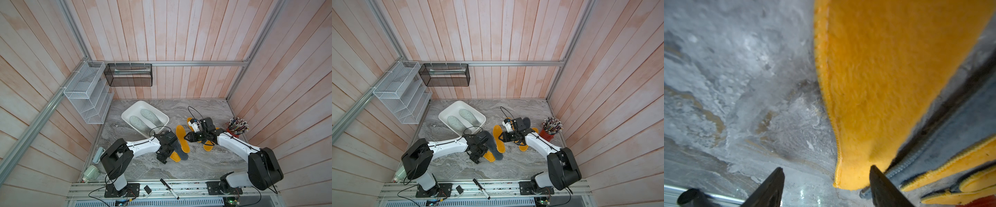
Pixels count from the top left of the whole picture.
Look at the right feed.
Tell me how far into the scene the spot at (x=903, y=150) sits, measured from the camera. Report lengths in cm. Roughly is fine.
It's about 12 centimeters away.
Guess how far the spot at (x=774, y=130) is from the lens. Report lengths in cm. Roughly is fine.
The spot at (x=774, y=130) sits about 8 centimeters away.
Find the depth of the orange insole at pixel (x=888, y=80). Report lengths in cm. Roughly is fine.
Looks like 6 centimeters.
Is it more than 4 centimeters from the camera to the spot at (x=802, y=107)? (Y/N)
Y
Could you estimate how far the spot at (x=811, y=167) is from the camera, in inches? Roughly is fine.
Close to 5 inches.
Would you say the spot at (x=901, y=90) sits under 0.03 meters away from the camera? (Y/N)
N
